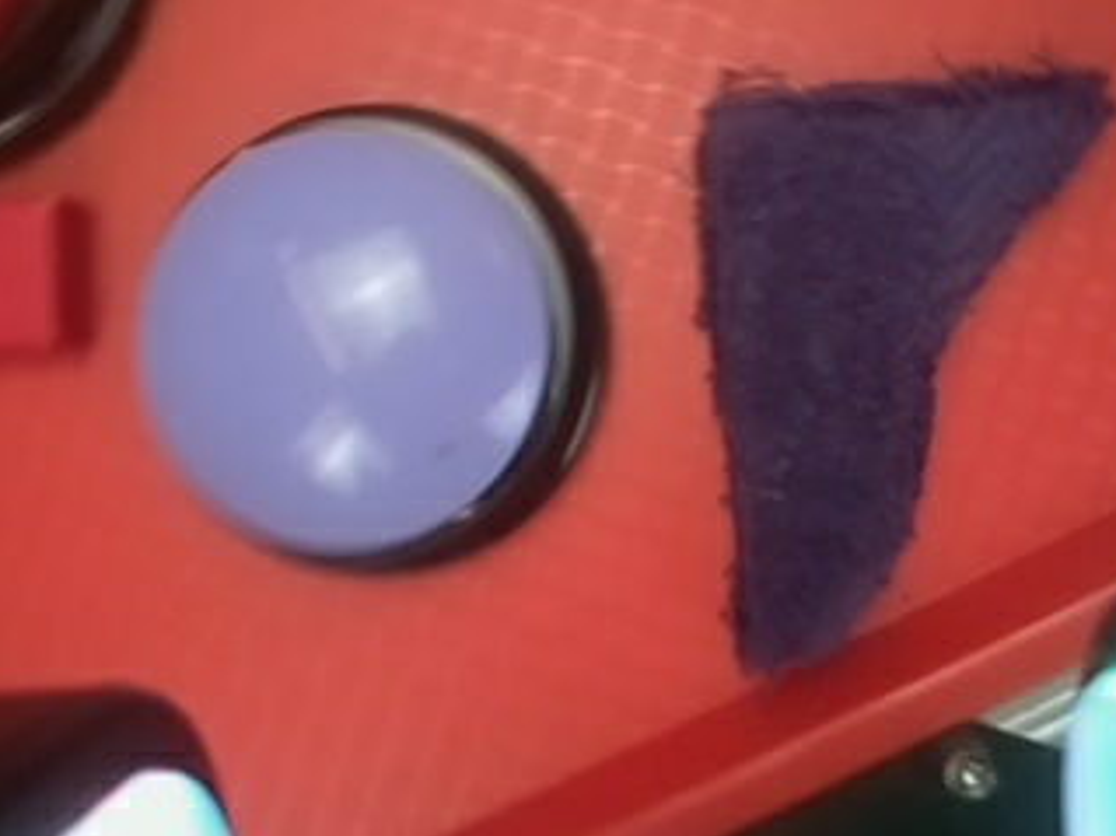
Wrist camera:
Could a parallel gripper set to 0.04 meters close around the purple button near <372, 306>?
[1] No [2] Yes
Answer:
1
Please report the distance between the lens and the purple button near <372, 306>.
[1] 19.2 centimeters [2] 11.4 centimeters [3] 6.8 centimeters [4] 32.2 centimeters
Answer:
1
